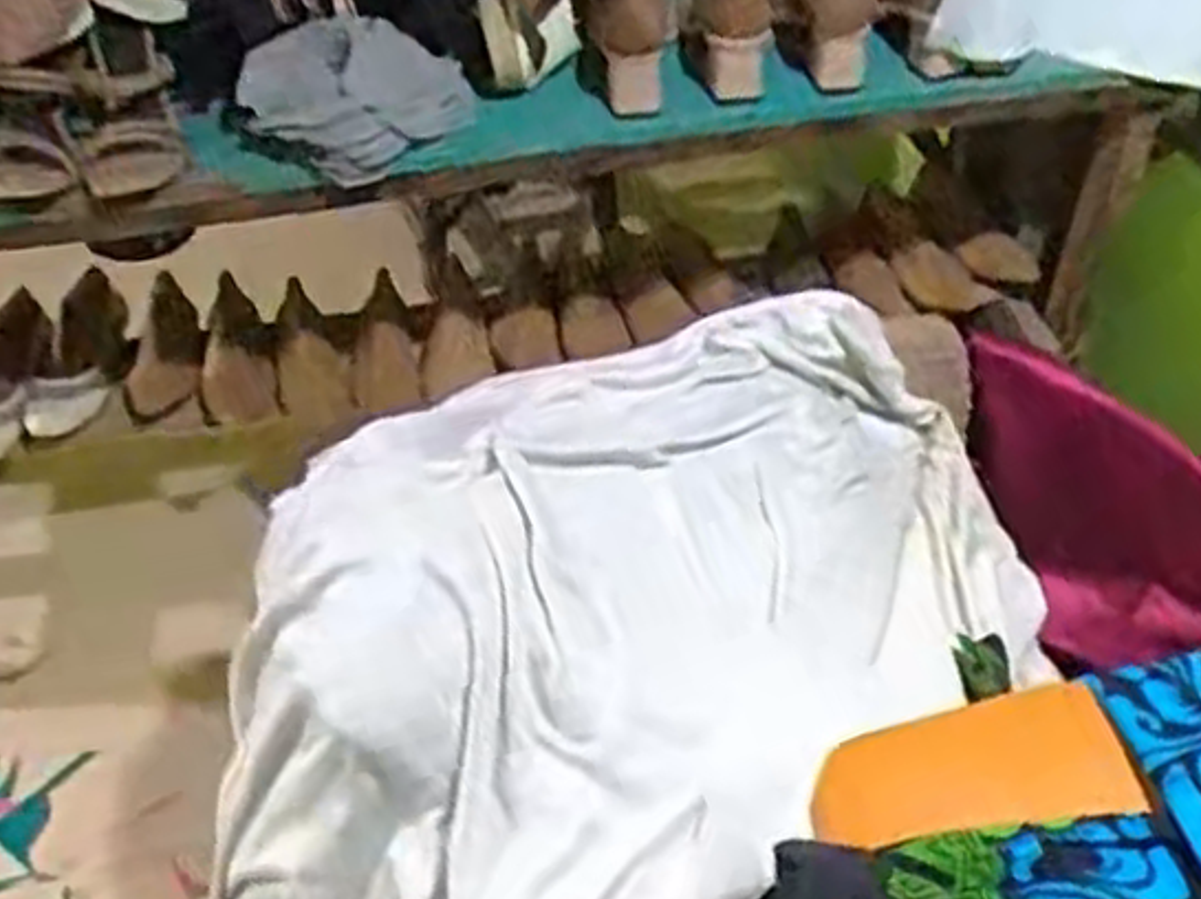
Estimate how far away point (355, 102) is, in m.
1.250
